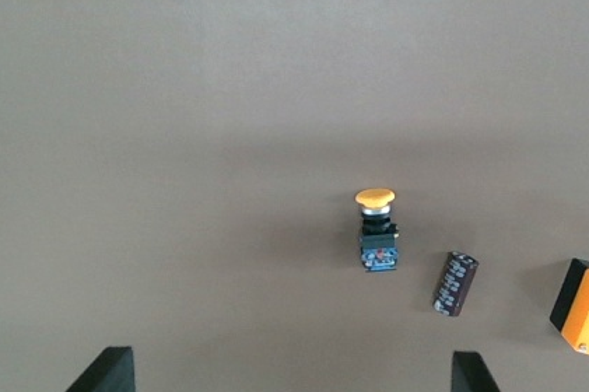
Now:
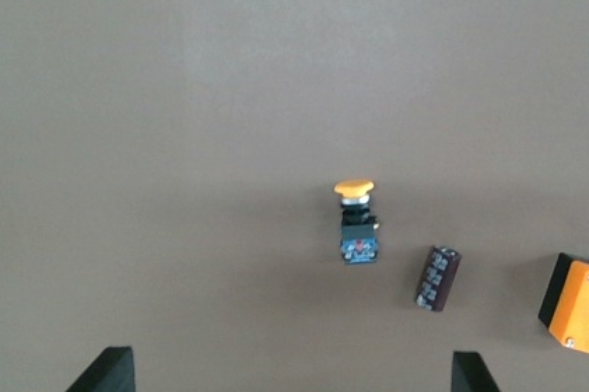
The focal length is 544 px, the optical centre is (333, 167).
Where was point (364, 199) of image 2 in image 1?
[385, 209]
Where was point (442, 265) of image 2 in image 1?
[460, 272]
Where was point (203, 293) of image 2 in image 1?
[224, 297]
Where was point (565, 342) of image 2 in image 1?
[578, 347]
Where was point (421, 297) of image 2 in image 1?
[439, 302]
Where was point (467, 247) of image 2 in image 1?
[484, 253]
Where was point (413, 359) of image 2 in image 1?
[428, 358]
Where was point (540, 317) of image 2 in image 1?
[552, 320]
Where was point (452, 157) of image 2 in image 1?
[471, 166]
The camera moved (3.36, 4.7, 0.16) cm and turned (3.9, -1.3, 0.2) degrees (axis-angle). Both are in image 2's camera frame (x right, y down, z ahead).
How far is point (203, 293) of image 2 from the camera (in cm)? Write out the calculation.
Match in image 1: (224, 297)
Lens distortion: small
Without the rotation = (224, 297) rotated by (-3.9, 1.3, -0.2) degrees = (235, 337)
Shift in y = 337 − 293 = 44 px
Pixels from centre = 337 − 167 = 170 px
Depth = (focal length × move down − pixels from centre × move ahead) ÷ shift = (544 × 4.7 − 170 × 0.16) ÷ 44 = (2556.8 − 27.2) ÷ 44 = 2529.6 ÷ 44 = 57.5 cm
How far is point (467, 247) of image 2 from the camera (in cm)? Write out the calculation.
Match in image 1: (484, 253)
Lens distortion: small
Without the rotation = (484, 253) rotated by (-3.9, 1.3, -0.2) degrees = (500, 292)
Shift in y = 292 − 247 = 45 px
Pixels from centre = 292 − 167 = 125 px
Depth = (focal length × move down − pixels from centre × move ahead) ÷ shift = (544 × 4.7 − 125 × 0.16) ÷ 45 = (2556.8 − 20) ÷ 45 = 2536.8 ÷ 45 = 56.4 cm
